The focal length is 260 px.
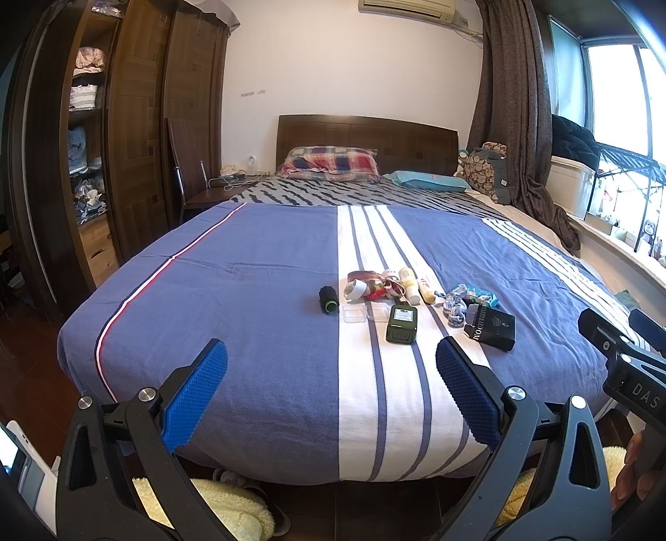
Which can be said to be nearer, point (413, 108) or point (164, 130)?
point (164, 130)

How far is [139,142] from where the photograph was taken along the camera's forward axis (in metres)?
1.014

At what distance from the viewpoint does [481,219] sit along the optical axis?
1.015 meters

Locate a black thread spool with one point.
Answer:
(327, 300)

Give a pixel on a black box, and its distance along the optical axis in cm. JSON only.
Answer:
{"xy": [490, 327], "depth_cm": 31.6}

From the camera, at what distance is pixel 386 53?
1.528 meters

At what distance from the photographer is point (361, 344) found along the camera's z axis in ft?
1.081

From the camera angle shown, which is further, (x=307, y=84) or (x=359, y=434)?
(x=307, y=84)

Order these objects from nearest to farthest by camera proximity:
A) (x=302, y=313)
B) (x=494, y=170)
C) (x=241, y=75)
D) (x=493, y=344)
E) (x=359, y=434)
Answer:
(x=359, y=434)
(x=493, y=344)
(x=302, y=313)
(x=494, y=170)
(x=241, y=75)

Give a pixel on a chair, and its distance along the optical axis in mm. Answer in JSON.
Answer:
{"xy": [187, 174], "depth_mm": 1446}

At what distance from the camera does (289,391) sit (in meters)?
0.265

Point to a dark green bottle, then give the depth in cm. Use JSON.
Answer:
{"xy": [401, 323], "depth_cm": 33.0}

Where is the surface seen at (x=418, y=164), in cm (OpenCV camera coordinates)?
(68.7, -83.7, 187.3)

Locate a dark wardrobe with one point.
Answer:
(103,145)

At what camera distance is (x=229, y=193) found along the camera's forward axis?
1484 mm

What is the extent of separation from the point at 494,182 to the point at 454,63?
115.3 centimetres

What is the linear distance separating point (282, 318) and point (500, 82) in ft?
7.175

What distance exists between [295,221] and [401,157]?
1.437m

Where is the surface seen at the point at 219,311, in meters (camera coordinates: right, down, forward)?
(-0.182, 0.069, 0.377)

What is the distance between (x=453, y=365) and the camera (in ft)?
0.291

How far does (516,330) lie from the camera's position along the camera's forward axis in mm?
332

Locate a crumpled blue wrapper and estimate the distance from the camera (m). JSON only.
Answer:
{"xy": [476, 295], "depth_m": 0.408}

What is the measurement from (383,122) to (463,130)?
2.373 feet
